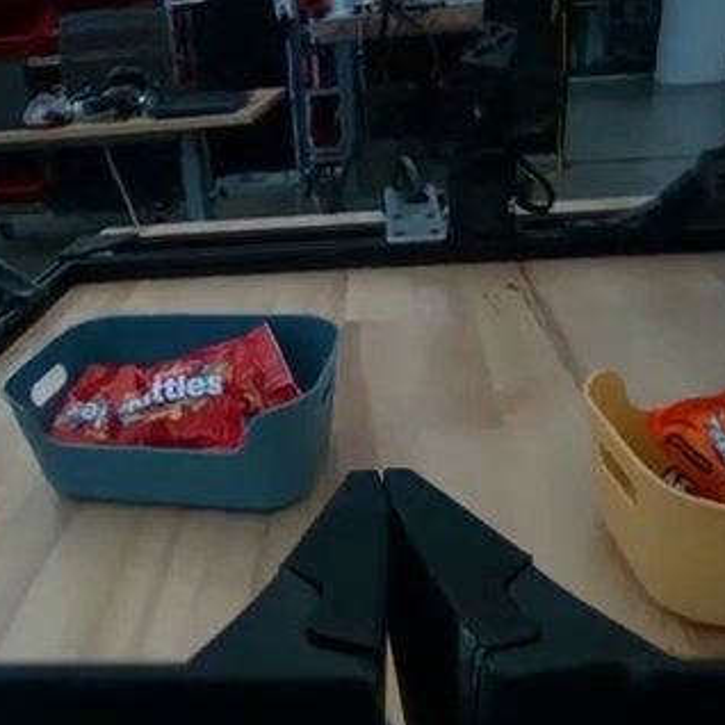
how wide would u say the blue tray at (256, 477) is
Roughly 14.5 cm.

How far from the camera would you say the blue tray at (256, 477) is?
33.0 cm.

